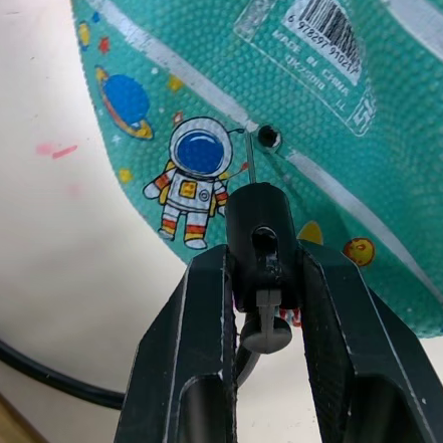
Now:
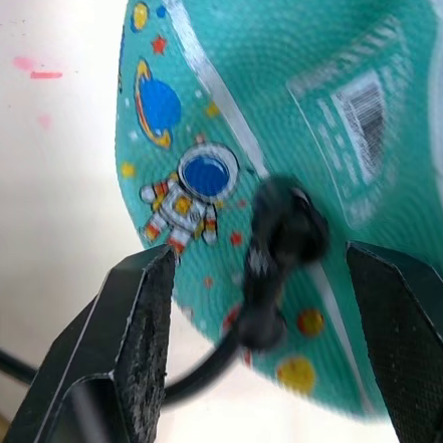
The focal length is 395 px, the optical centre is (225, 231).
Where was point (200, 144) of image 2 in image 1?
[180, 123]
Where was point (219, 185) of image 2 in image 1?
[216, 157]
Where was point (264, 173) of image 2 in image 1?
[254, 126]
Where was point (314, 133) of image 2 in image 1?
[284, 66]
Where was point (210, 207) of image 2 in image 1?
[216, 182]
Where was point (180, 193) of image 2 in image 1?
[182, 179]
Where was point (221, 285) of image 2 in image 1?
hidden
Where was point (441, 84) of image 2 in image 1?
out of view
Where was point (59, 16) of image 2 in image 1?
[62, 100]
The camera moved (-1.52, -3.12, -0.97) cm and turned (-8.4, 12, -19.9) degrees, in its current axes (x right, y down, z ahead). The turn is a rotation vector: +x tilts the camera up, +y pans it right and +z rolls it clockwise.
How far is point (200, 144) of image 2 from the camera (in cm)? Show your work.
In image 1: (180, 123)
Lens distortion: small
With the camera's turn undone = (180, 123) rotated by (8.4, -12, 19.9) degrees = (144, 28)
Disparity in y = 28 − 144 = -116 px
Pixels from centre = 28 − 231 = -203 px
Depth = (focal length × move down − pixels from centre × move ahead) / disparity = (395 × (-3.12) − (-203) × (-0.97)) / (-116) = (-1232.4 − 196.91) / (-116) = -1429.31 / (-116) = 12.3 cm
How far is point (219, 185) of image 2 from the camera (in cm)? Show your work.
In image 1: (216, 157)
Lens distortion: small
With the camera's turn undone = (216, 157) rotated by (8.4, -12, 19.9) degrees = (169, 80)
Disparity in y = 80 − 185 = -105 px
Pixels from centre = 80 − 231 = -151 px
Depth = (focal length × move down − pixels from centre × move ahead) / disparity = (395 × (-3.12) − (-151) × (-0.97)) / (-105) = (-1232.4 − 146.47) / (-105) = -1378.87 / (-105) = 13.1 cm
